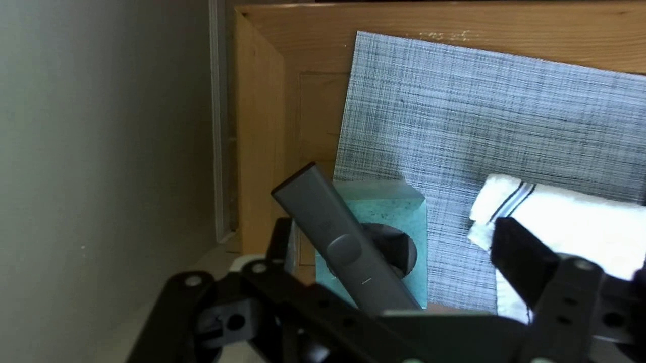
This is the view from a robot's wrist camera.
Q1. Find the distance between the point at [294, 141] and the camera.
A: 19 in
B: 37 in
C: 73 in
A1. A

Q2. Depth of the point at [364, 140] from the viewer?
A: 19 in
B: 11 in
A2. A

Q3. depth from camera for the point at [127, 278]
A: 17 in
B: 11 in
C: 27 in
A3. C

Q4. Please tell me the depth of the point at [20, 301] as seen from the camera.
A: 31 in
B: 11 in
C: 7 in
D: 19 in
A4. D

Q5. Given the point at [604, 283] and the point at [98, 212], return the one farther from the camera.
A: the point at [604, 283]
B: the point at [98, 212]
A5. B

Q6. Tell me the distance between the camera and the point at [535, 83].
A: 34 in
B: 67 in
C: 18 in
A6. C

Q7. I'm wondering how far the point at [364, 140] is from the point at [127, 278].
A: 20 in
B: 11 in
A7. A

